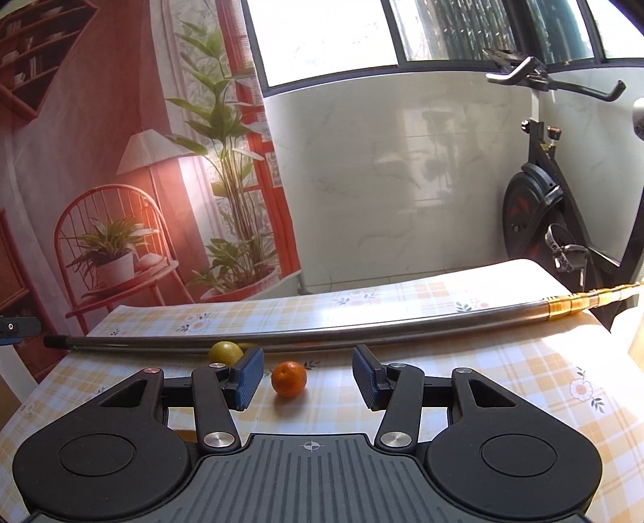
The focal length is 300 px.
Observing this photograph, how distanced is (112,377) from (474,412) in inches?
19.65

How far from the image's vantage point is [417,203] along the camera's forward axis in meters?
1.325

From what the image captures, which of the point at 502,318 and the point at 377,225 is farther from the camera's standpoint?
the point at 377,225

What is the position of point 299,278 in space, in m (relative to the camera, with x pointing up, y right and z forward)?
(0.018, -0.048, 1.362)

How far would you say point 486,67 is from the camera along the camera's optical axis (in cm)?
96.3

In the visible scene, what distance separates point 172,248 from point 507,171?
59.09 inches

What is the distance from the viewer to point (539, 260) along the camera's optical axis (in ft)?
2.873

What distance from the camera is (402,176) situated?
4.190 ft

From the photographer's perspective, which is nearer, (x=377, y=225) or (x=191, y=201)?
(x=191, y=201)

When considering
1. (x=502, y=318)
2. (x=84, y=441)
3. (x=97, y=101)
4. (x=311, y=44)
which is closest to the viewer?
(x=84, y=441)

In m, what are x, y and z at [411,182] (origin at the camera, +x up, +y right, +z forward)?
(0.460, 0.468, 1.284)

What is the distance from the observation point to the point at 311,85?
47.03 inches

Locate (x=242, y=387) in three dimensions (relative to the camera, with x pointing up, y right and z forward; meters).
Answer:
(-0.037, -0.023, 0.099)

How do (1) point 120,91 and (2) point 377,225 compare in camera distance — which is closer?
(1) point 120,91

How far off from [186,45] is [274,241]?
0.879m

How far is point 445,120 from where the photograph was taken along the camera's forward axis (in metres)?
1.117

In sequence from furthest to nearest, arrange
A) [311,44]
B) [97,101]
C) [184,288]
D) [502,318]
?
[311,44]
[184,288]
[97,101]
[502,318]

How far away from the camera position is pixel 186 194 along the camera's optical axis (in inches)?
38.04

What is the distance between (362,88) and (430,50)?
18.80 inches

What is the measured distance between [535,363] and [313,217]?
125.8 centimetres

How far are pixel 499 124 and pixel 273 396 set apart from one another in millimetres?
1455

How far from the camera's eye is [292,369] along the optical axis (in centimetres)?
30.7

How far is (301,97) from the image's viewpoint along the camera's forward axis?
116.9 centimetres
